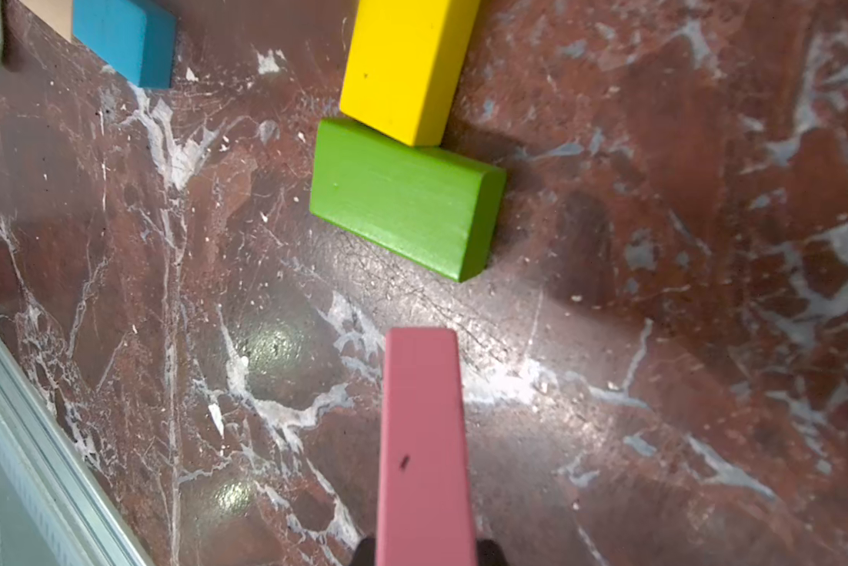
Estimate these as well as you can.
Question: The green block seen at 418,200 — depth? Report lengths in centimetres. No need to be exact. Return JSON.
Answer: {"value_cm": 15}

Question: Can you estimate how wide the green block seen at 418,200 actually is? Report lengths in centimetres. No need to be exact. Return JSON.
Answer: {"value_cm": 3}

